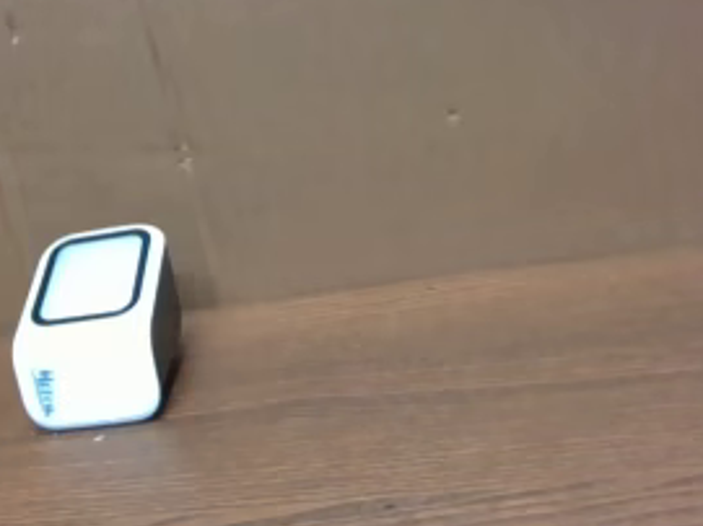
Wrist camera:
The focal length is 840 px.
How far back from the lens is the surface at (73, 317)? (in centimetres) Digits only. 51.0
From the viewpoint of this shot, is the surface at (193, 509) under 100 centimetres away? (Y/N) Y
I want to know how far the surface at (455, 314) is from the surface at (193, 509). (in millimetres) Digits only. 240
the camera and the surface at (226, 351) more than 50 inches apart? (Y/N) N
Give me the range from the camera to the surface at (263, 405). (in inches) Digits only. 20.0
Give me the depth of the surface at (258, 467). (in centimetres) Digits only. 44.6
